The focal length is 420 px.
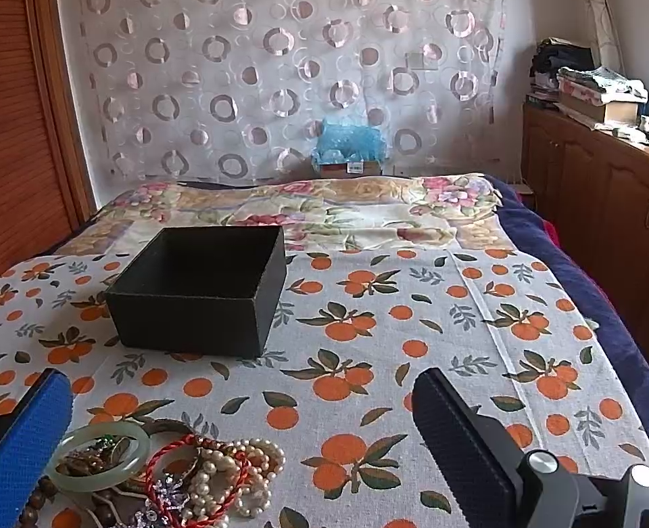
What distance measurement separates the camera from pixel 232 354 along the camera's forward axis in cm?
31.6

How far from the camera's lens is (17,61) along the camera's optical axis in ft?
2.997

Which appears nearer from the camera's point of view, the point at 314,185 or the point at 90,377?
the point at 90,377

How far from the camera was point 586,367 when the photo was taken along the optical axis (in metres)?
0.284

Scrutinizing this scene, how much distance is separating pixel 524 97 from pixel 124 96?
2.184 m

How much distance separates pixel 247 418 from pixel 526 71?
7.472 feet

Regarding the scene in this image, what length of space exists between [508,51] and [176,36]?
1.734m

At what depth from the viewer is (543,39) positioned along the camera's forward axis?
5.844 ft

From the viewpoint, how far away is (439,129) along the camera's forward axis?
203.4 cm

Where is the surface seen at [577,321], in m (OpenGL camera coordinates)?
(0.238, -0.052, -0.334)

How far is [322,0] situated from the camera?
176.0 cm

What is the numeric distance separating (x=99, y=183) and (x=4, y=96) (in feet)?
4.524

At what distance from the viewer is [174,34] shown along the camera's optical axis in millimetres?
1814

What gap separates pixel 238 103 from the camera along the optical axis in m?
2.010

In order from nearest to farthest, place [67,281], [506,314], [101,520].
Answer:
[101,520] < [506,314] < [67,281]

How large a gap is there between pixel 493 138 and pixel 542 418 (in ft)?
6.858

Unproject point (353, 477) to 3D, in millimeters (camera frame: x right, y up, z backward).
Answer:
(22, -125, -223)

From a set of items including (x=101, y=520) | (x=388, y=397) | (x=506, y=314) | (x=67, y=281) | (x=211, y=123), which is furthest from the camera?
(x=211, y=123)

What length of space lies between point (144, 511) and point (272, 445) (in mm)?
90

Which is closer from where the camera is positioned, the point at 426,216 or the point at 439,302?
the point at 439,302

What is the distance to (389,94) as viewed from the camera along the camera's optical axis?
1993 mm

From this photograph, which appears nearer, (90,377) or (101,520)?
(101,520)

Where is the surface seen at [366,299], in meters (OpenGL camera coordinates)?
(0.039, -0.033, -0.384)
